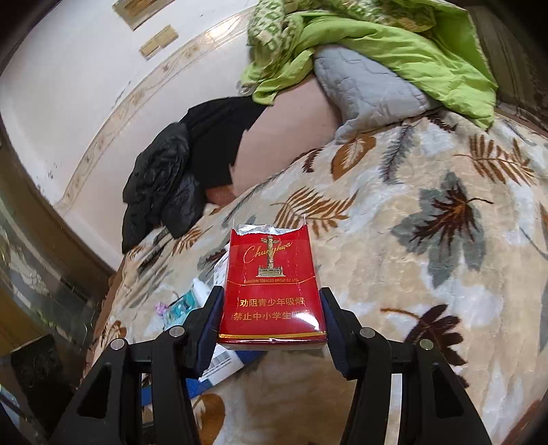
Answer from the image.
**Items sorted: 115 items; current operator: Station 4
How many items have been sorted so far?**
So far, 115 items have been sorted.

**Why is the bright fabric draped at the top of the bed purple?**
It is green, not purple.

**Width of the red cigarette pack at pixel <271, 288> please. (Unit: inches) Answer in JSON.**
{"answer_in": 2.0}

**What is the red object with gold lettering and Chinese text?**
It is a pack of Chunghwa cigarettes.

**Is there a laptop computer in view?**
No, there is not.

